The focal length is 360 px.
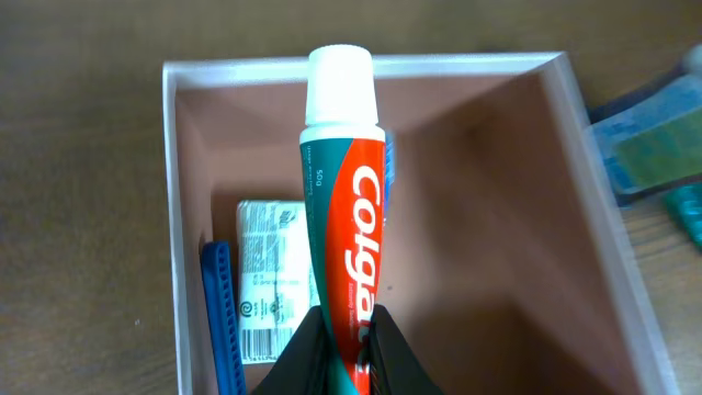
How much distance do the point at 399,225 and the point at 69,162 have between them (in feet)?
0.680

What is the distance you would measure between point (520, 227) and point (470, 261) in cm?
4.0

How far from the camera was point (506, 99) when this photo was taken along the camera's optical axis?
8.30 inches

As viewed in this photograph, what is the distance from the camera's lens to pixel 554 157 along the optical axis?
0.189 meters

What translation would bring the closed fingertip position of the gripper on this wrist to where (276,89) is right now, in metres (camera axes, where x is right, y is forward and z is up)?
(-0.032, 0.064, 0.082)

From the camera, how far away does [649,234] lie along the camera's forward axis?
28.1 centimetres

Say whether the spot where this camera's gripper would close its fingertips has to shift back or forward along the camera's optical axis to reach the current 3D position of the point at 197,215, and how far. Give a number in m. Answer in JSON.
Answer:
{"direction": "forward", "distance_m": 0.073}

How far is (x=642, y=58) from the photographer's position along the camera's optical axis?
0.330 metres

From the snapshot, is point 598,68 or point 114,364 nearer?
point 114,364

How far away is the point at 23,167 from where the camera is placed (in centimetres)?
20.5

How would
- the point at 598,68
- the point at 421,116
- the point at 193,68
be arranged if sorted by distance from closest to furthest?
the point at 193,68, the point at 421,116, the point at 598,68

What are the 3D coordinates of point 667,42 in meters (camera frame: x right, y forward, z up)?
(0.306, 0.342, 0.151)

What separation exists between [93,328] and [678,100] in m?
0.360

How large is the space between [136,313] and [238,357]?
7.1 centimetres

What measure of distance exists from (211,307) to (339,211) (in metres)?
0.118

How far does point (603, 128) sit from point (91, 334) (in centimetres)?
35.6

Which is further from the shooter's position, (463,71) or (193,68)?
(463,71)

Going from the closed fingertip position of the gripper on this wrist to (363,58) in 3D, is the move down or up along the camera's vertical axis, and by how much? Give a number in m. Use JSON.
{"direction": "up", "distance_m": 0.066}

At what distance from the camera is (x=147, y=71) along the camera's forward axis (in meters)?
0.234

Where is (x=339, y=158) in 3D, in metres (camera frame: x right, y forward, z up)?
(-0.003, 0.076, 0.008)

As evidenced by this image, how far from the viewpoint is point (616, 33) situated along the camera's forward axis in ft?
1.090

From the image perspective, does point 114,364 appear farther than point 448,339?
No

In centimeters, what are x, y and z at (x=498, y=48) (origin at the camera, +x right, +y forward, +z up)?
(12.4, 29.8, 12.6)

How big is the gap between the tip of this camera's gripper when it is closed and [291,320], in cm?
9.4

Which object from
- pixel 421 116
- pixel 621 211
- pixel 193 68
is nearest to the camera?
pixel 193 68

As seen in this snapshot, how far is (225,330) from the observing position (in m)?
0.167

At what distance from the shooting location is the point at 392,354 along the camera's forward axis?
67 millimetres
